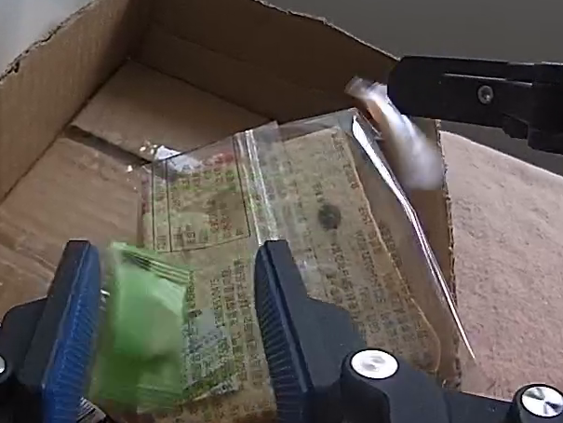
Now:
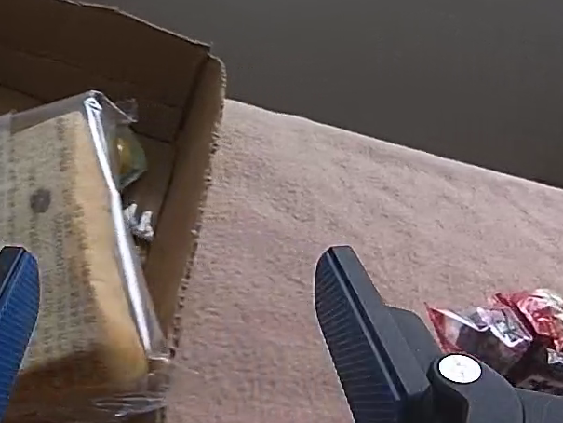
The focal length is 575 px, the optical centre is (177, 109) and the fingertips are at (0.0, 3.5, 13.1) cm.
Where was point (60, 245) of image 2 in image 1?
[368, 262]
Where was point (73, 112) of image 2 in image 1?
[339, 126]
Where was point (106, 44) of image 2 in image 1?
[300, 50]
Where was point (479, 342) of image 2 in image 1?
out of view
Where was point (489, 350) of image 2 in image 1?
out of view
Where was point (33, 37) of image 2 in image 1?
[228, 39]
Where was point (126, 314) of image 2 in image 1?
[448, 330]
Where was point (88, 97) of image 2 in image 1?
[353, 113]
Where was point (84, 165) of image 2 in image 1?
[367, 182]
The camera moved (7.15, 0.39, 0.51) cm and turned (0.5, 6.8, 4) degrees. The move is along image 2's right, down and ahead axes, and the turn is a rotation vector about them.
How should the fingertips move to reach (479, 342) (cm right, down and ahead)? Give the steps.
In image 1: out of view, so can't triangulate
Depth ≈ 22.4 cm
Right of the camera ≈ 14.0 cm
Down from the camera ≈ 10.8 cm
From the fingertips = (right, down, depth) - fingertips = (14.0, 10.8, 22.4) - (0.0, 3.5, 13.1) = (14.0, 7.3, 9.3) cm
Is that point where the fingertips would close? no
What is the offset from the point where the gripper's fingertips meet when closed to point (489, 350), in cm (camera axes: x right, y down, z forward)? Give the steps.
In image 1: out of view, so can't triangulate
Depth ≈ 21.9 cm
Right of the camera ≈ 14.4 cm
Down from the camera ≈ 11.1 cm
From the fingertips = (right, down, depth) - fingertips = (14.4, 11.1, 21.9) - (0.0, 3.5, 13.1) = (14.4, 7.6, 8.8) cm
Is that point where the fingertips would close? no
